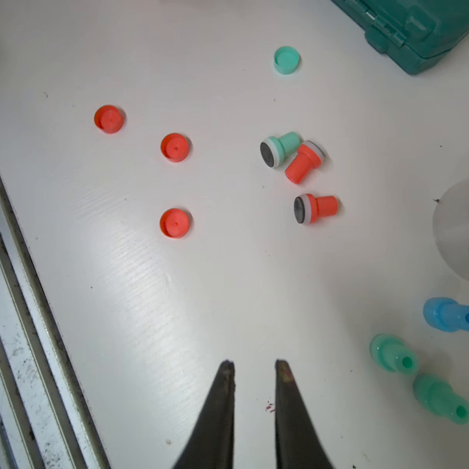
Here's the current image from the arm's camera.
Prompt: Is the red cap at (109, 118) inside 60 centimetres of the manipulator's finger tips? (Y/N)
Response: Y

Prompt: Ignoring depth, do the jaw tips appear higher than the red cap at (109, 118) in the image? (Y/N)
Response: N

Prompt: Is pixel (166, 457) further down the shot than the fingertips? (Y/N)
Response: Y

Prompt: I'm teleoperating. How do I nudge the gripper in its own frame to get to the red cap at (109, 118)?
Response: 15.0 centimetres left, 6.3 centimetres up, 22.1 centimetres forward

